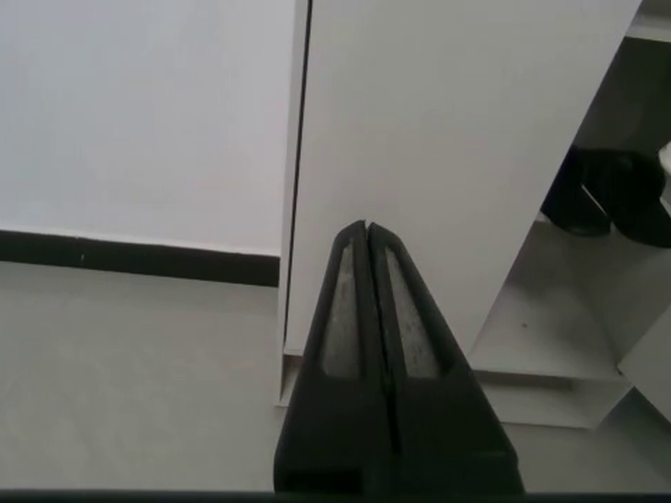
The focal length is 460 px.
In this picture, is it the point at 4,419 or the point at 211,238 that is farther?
the point at 211,238

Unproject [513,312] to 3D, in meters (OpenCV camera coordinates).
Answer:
(0.251, 0.086, 0.648)

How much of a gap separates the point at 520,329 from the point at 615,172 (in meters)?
0.23

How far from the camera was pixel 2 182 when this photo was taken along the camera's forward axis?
0.68 meters

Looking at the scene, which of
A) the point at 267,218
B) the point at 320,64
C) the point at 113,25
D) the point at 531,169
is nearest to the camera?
the point at 320,64

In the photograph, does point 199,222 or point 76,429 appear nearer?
point 76,429

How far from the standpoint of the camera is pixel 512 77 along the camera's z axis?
33.7 centimetres

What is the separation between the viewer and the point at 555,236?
779 millimetres

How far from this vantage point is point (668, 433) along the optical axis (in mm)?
686

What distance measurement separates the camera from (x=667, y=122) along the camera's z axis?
22.36 inches

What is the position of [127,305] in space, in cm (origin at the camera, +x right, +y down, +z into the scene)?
(-33.5, 8.7, 73.0)

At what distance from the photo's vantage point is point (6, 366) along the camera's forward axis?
2.051 feet

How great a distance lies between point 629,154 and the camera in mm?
564

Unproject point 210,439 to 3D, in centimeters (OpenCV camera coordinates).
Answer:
(-16.2, 24.2, 58.2)

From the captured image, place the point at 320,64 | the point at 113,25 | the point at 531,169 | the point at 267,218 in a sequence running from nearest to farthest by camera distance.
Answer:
the point at 320,64, the point at 531,169, the point at 113,25, the point at 267,218

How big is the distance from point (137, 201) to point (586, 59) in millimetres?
611

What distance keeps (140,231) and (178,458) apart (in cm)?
35.9

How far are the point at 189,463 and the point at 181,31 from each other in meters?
0.53

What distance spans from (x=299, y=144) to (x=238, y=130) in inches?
11.91

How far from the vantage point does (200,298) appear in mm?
758

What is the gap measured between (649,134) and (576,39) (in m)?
0.36

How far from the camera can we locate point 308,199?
391 mm
